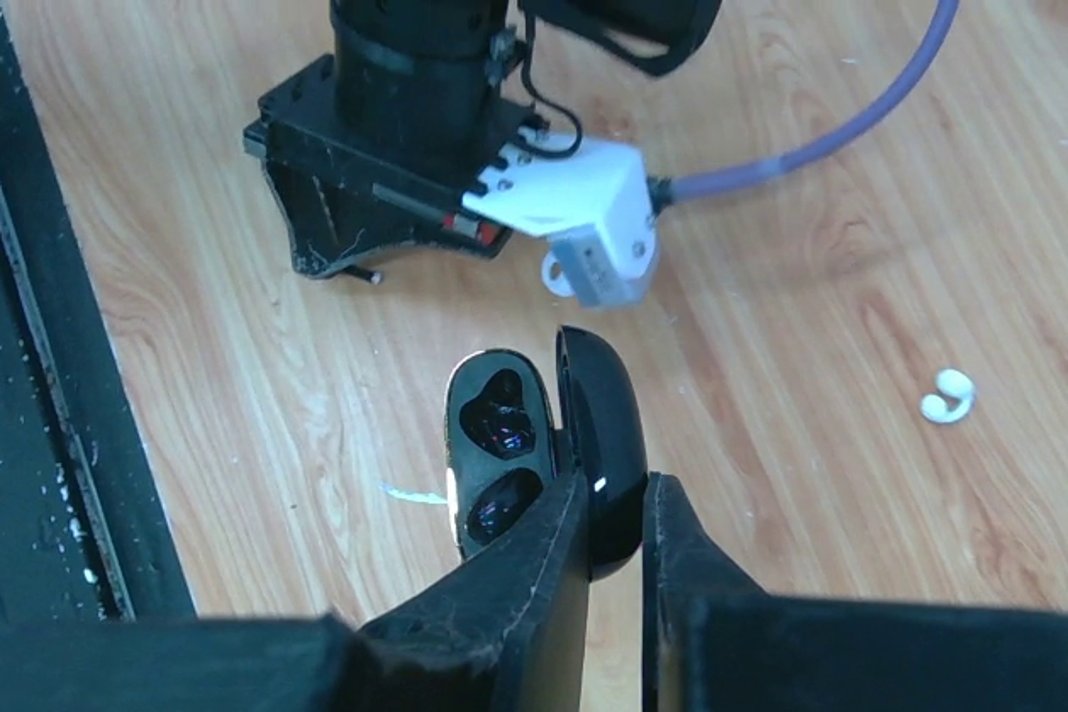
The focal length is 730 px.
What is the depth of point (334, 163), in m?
0.266
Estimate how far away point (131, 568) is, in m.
0.339
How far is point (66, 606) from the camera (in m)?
0.333
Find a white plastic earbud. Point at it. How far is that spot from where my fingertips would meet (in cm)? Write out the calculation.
Where the fingertips would meet: pixel (607, 491), depth ≈ 14.9 cm
White plastic earbud: pixel (951, 382), depth ≈ 36.1 cm
Forward = object depth − fingertip depth = 36.1 − 14.9 = 21.2 cm
Right of the fingertips ≈ 16.3 cm
Down from the fingertips ≈ -2.8 cm
Distance = √(forward² + right² + down²) = √(21.2² + 16.3² + (-2.8)²) = 26.9 cm
